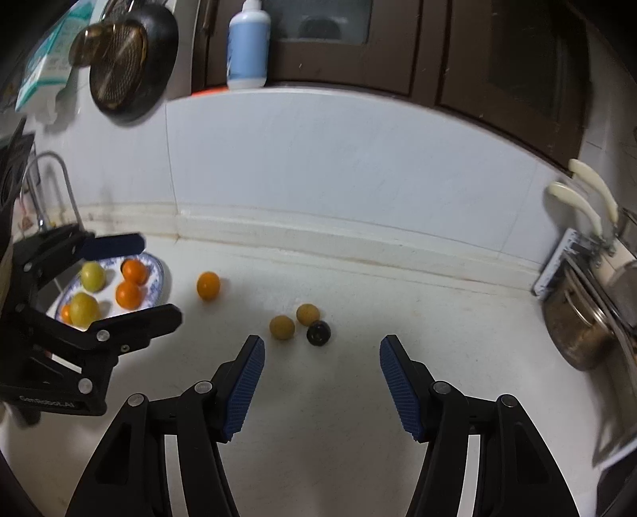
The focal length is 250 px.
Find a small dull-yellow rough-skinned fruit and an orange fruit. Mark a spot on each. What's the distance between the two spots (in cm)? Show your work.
Small dull-yellow rough-skinned fruit: pixel (282, 327), depth ≈ 25.1 cm
Orange fruit: pixel (127, 293), depth ≈ 24.3 cm
Gap across the image ≈ 21.1 cm
Depth gap = 25.1 - 24.3 = 0.8 cm
Total distance = sqrt(gap across the image^2 + depth gap^2) = sqrt(21.1^2 + 0.8^2) = 21.1 cm
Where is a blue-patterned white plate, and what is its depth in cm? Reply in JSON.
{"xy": [111, 277], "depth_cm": 28.9}
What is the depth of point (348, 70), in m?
0.268
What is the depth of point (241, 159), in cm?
31.3
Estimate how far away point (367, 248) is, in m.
0.368
